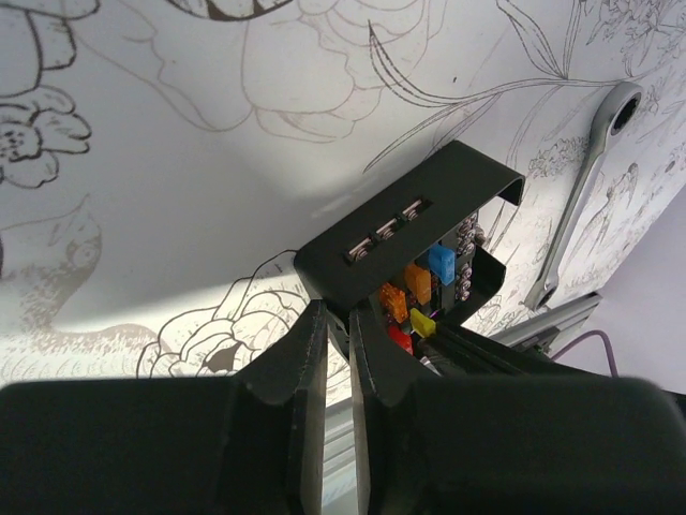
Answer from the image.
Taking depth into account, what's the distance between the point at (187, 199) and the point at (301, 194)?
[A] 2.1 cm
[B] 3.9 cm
[B]

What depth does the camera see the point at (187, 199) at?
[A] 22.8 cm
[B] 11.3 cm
[B]

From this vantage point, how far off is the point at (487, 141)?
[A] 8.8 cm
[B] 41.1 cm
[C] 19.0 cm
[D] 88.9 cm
[C]

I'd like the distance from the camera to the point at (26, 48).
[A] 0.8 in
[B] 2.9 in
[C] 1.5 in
[B]

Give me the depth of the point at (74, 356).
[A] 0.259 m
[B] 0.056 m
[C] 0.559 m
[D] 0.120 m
[D]

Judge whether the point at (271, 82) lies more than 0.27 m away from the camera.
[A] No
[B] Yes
[A]

